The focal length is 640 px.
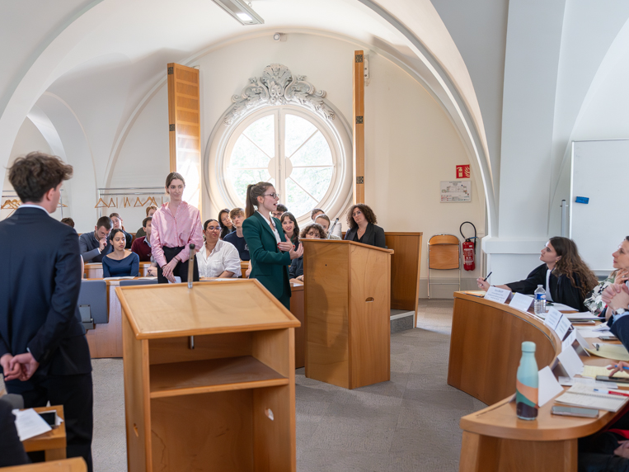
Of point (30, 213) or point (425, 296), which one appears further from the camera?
point (425, 296)

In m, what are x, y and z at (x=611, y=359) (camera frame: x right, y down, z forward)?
(1.42, 0.60, 3.23)

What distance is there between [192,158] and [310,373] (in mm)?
6347

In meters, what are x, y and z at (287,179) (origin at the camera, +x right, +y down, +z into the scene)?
(-0.50, -0.98, 11.30)

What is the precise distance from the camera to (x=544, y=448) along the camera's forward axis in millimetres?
2292

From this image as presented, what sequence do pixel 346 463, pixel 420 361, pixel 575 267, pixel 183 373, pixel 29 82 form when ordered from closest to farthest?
pixel 183 373
pixel 346 463
pixel 575 267
pixel 420 361
pixel 29 82

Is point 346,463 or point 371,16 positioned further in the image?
point 371,16

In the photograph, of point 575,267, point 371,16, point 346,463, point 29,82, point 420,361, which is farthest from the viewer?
point 371,16

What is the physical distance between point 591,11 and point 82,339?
483 cm

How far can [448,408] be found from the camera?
185 inches

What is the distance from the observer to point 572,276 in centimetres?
483

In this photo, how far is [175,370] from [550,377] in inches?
60.9

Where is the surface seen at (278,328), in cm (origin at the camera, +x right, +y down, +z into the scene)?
(-13, 33, 228)

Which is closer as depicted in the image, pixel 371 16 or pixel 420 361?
pixel 420 361

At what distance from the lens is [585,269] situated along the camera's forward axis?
487 centimetres

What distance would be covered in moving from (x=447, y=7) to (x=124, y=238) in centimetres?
387

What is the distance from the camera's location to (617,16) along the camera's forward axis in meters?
5.49

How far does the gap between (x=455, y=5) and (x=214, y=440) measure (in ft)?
14.2

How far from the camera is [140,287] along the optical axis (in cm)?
251

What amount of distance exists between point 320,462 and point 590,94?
4.27 m

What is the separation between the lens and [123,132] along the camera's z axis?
38.6 ft

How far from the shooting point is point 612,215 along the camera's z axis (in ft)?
20.1

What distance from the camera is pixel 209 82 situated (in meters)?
11.5
